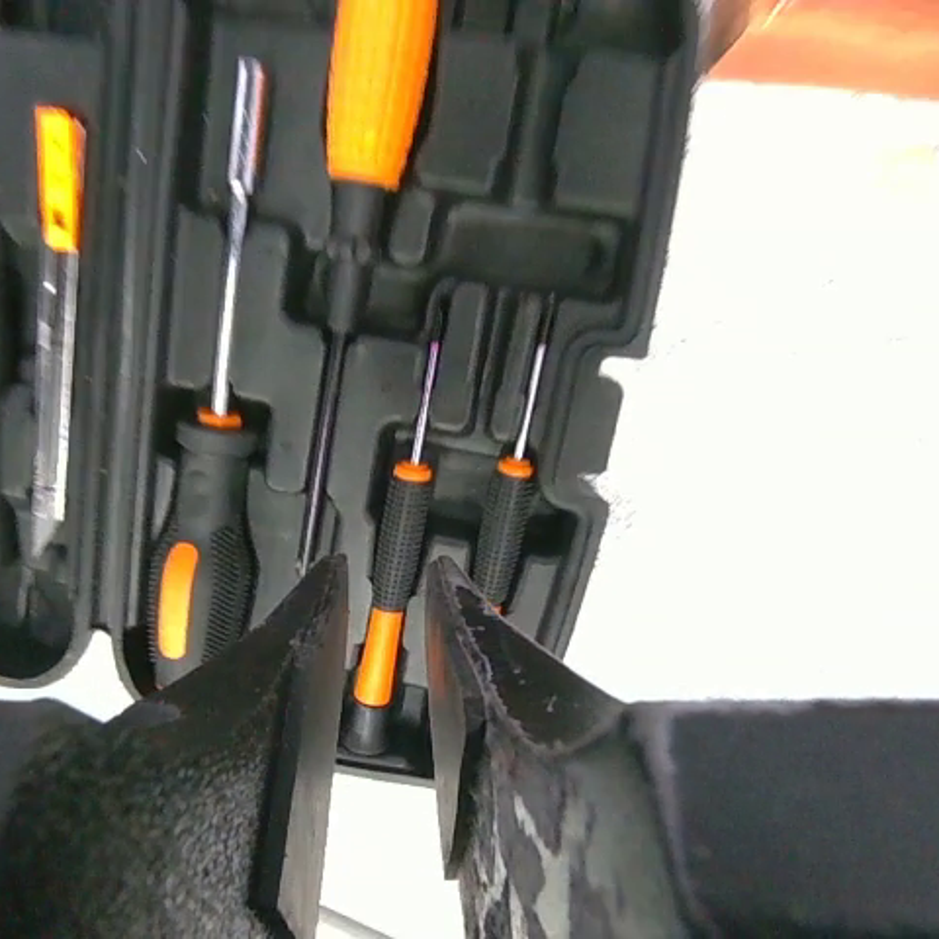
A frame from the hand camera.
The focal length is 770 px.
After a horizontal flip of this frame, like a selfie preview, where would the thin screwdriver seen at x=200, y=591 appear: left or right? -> right
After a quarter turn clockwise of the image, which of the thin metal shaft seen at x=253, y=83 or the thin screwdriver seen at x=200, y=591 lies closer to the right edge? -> the thin metal shaft
